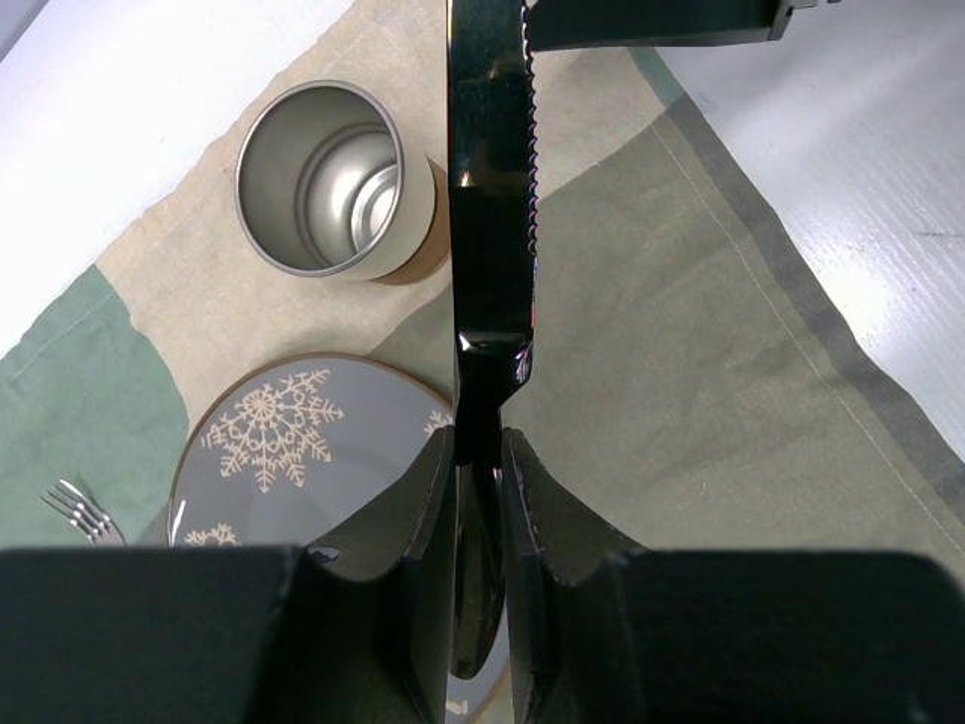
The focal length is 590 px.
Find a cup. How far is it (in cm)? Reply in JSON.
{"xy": [340, 199], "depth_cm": 30.1}
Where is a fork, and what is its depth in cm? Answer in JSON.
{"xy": [79, 506], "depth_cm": 38.7}
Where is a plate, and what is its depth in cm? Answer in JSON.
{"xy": [309, 436], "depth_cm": 32.4}
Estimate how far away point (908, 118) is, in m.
0.244
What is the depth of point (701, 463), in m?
0.265
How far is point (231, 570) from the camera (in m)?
0.033
